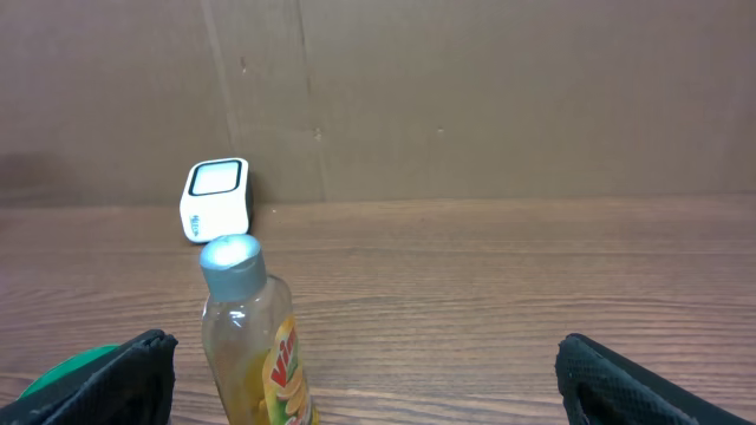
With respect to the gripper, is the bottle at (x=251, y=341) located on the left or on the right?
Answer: The bottle at (x=251, y=341)? left.
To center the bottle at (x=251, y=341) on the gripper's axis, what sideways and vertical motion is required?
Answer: Move the gripper 2.6 in to the left and 3.0 in down.
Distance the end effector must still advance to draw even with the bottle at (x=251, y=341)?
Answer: Approximately 3.3 in.
